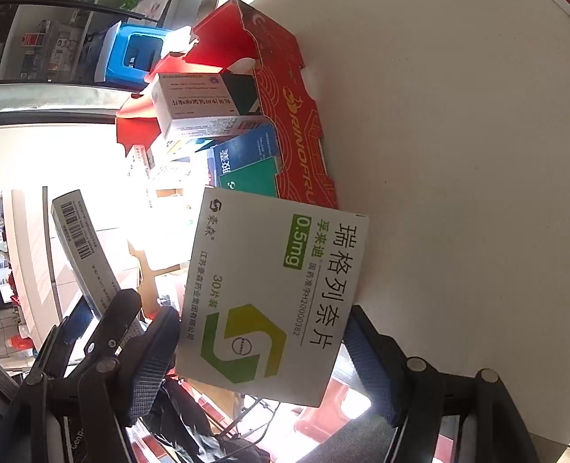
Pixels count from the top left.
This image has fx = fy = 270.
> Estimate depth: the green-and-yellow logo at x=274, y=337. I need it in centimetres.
Depth: 10.4 cm.
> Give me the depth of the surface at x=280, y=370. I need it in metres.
I'd estimate 0.103 m.
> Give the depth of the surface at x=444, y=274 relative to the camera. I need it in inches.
Estimated at 7.4 in.
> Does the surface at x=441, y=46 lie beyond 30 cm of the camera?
No
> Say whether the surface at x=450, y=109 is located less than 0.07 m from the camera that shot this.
No
